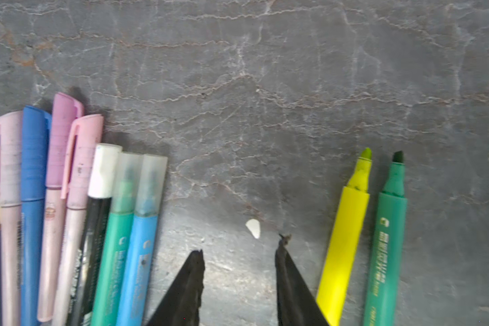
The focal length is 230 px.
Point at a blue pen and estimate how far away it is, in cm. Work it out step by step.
Location: (153, 166)
Edges: (128, 248), (152, 252)
Size in pixels = sqrt((152 - 128)^2 + (252 - 248)^2) = 24 px
Actual size ≈ 1.5 cm
Depth = focal length * actual size / size in pixels = 230 * 1.5 / 24 = 14.4 cm
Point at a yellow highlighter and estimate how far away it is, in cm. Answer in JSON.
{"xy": [344, 240], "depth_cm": 13.8}
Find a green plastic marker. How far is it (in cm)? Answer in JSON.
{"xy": [391, 209], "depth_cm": 13.8}
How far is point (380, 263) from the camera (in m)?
0.139
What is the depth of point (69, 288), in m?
0.144
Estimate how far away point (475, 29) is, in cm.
15.5
